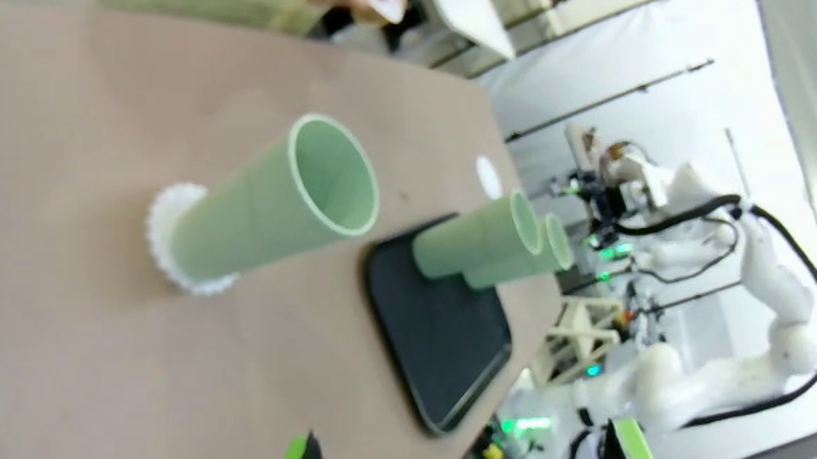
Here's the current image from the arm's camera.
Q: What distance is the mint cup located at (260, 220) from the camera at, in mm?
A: 333
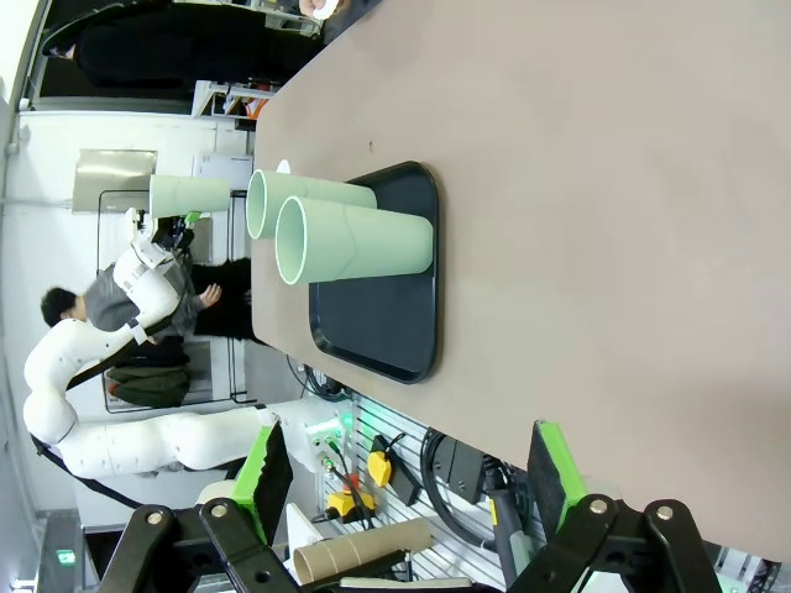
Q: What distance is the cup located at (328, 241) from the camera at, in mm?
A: 407
